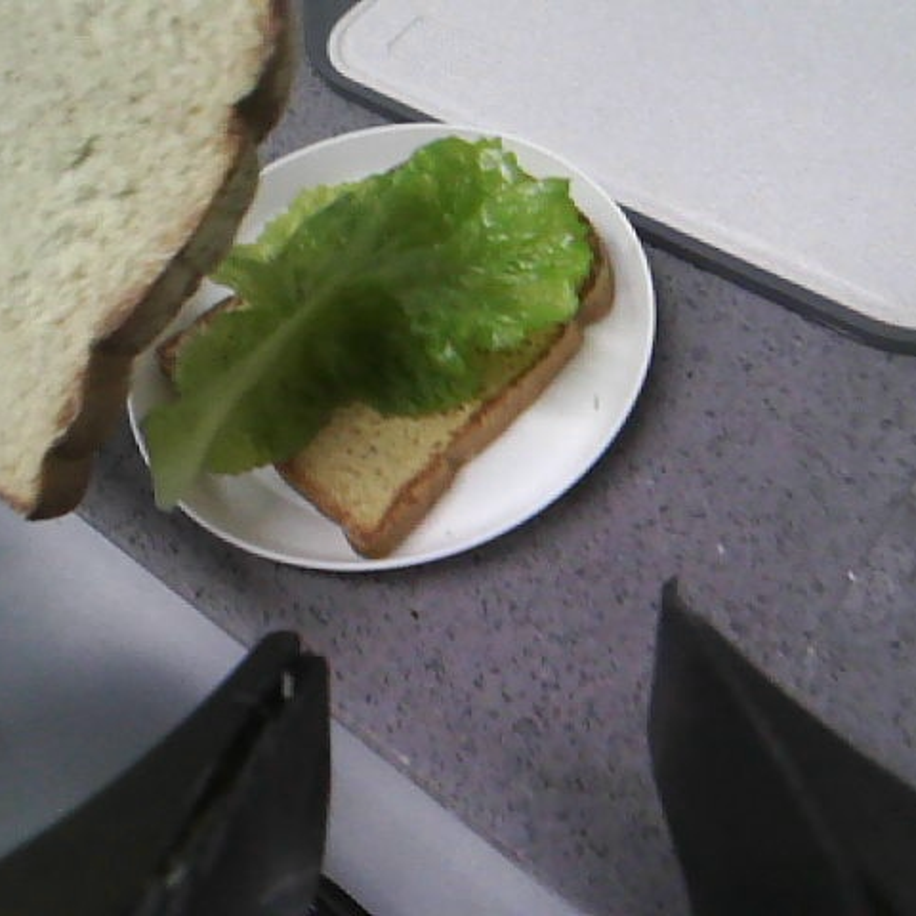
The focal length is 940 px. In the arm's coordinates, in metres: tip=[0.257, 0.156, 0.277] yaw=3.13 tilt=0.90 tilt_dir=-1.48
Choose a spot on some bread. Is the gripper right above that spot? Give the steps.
Bread: at (62, 166)
Going straight down, the gripper lands at: (571, 860)
Gap right in the picture ≈ -0.085 m
Gap up in the picture ≈ 0.116 m
Picture right, in the arm's axes = (cos(yaw), sin(yaw)) = (cos(3.13), sin(3.13)) = (-1.000, 0.012)
Picture up, in the arm's axes = (-sin(yaw), cos(yaw)) = (-0.012, -1.000)
Move = gap right × picture right + gap up × picture up = -0.085 × (-1.000, 0.012) + 0.116 × (-0.012, -1.000) = (0.084, -0.117) m
Goal = tip + move = (0.257, 0.156) + (0.084, -0.117) = (0.341, 0.039) m
Length of the move = √(0.084² + (-0.117)²) = 0.144 m
Lined up (within 0.02 m)? 0.144 ≥ 0.02, so no
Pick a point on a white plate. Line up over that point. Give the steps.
White plate: at (562, 434)
Going straight down, the gripper lands at: (571, 860)
Gap right in the picture ≈ 0.008 m
Gap up in the picture ≈ 0.126 m
Picture right, in the arm's axes = (cos(yaw), sin(yaw)) = (cos(3.13), sin(3.13)) = (-1.000, 0.012)
Picture up, in the arm's axes = (-sin(yaw), cos(yaw)) = (-0.012, -1.000)
Move = gap right × picture right + gap up × picture up = 0.008 × (-1.000, 0.012) + 0.126 × (-0.012, -1.000) = (-0.010, -0.126) m
Goal = tip + move = (0.257, 0.156) + (-0.010, -0.126) = (0.247, 0.030) m
Length of the move = √((-0.010)² + (-0.126)²) = 0.126 m
Lined up already (within 0.02 m)? 0.126 ≥ 0.02, so no
